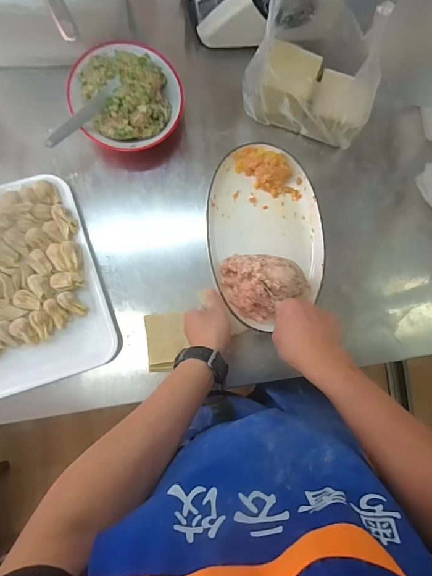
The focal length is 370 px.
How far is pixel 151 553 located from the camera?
230 mm

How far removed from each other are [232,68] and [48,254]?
18.62 inches

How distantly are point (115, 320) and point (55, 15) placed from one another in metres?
0.40

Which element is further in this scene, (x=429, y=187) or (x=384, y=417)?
(x=429, y=187)

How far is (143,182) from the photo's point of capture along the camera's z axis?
667mm

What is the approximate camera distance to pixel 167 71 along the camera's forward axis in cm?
63.3

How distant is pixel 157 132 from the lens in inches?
24.72

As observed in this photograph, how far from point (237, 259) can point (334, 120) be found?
264 millimetres

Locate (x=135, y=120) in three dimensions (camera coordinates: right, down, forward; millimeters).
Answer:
(-119, -249, 592)

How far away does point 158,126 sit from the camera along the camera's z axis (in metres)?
0.62

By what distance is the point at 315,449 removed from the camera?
33.6cm

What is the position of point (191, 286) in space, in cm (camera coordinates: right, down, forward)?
(-4.1, 0.1, 64.8)

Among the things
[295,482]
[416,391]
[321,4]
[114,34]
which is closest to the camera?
[295,482]

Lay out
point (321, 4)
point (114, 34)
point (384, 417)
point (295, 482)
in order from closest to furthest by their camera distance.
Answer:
point (295, 482)
point (384, 417)
point (321, 4)
point (114, 34)

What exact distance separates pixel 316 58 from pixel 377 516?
63.9 cm

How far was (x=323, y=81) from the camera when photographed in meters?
0.61

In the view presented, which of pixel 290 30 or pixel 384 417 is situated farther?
pixel 290 30

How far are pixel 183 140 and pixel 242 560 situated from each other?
24.99 inches

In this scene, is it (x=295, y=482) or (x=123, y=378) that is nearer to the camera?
(x=295, y=482)

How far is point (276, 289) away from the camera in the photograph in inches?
21.94

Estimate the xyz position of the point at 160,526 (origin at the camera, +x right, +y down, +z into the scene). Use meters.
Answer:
(-0.039, 0.170, 0.249)

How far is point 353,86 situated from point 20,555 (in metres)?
0.68

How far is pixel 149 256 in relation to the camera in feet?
2.13
